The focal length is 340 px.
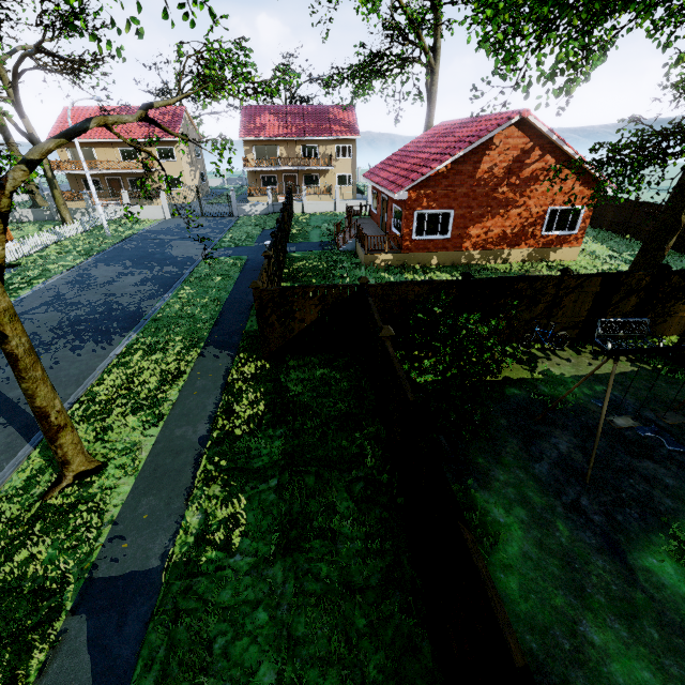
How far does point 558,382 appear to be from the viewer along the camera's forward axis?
9438 millimetres

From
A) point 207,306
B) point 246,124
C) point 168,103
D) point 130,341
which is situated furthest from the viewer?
point 246,124

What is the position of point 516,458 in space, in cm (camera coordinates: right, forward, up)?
(364, 716, -243)

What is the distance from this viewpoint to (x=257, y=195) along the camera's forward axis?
40719 mm

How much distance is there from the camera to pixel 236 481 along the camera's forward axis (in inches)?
274

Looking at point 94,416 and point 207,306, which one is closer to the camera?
point 94,416

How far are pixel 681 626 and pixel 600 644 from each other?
128 cm

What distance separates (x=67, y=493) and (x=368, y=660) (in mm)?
6333

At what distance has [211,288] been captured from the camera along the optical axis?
1645 cm

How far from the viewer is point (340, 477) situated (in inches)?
269

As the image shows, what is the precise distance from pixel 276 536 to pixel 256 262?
1655 cm

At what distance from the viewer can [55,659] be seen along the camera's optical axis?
4586mm

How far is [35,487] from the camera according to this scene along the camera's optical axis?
23.0 feet

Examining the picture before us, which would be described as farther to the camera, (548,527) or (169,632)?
(548,527)

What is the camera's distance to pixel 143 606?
511 cm

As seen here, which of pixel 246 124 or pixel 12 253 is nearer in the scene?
pixel 12 253

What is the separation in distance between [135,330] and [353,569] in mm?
11844

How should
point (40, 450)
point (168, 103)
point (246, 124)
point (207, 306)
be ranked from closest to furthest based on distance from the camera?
point (168, 103), point (40, 450), point (207, 306), point (246, 124)

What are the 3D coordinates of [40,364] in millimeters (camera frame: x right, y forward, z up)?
(-5342, 6051, -388)

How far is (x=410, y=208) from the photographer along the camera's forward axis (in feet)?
55.6

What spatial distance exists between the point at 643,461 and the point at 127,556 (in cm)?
1004

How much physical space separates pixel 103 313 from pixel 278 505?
12634 millimetres

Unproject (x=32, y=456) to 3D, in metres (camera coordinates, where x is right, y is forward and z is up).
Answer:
(-7.00, 7.73, -2.57)
